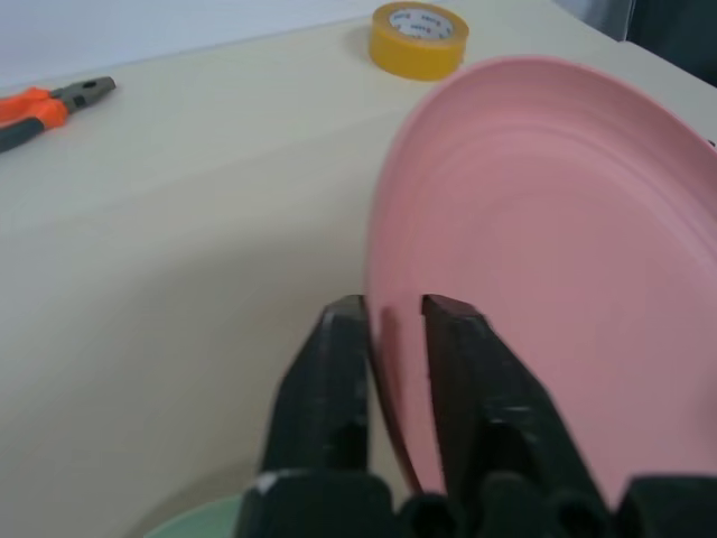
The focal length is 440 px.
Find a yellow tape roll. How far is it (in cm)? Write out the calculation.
Position in the image: (419, 38)
Opposite edges: (372, 30), (464, 51)
Apparent span = √((464 − 372)² + (51 − 30)²) = 94 px
Actual span ≈ 10.1 cm
Depth = focal length × actual span ÷ apparent span = 440 × 10.1 ÷ 94 = 47.3 cm
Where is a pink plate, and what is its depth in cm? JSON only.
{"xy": [546, 198], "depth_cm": 16.5}
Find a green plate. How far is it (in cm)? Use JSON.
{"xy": [213, 520], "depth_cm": 19.6}
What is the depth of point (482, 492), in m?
0.055
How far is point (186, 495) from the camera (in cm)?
21.1
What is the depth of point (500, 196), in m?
0.156
